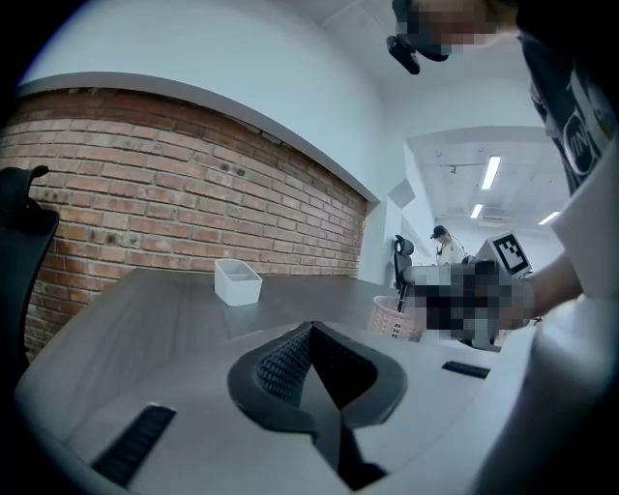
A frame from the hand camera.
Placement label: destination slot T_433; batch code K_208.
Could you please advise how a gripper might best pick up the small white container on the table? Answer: Gently pinch one side wall.
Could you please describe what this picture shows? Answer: A wide-angle view from a gripper shows a room with a brick wall, a dark table with a small container on it, and people off to the right.
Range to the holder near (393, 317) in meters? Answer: 0.165m
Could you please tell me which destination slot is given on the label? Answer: The destination slot is T_433.
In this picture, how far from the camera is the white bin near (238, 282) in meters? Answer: 0.317m
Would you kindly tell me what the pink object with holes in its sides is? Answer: It appears to be a pink plastic basket.
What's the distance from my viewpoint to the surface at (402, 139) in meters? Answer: 1.040m
